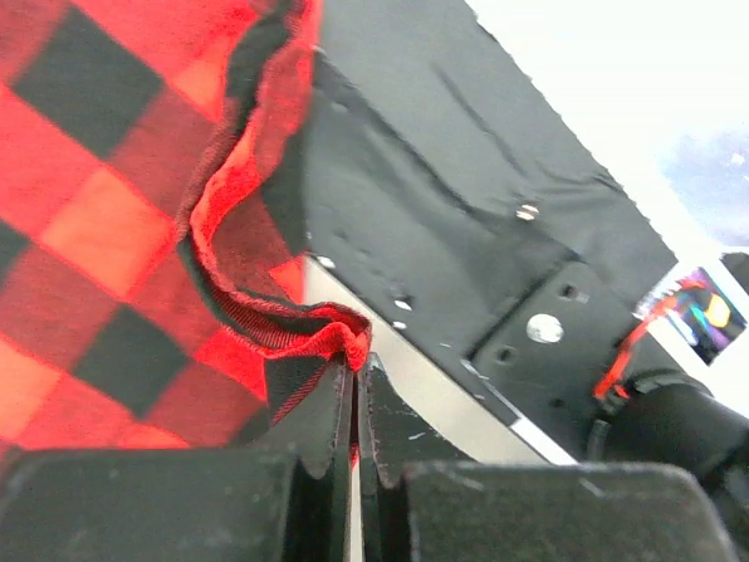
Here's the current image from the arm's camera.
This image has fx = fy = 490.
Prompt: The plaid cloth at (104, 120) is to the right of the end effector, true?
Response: no

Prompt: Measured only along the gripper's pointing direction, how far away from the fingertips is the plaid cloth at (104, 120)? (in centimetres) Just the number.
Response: 8.8

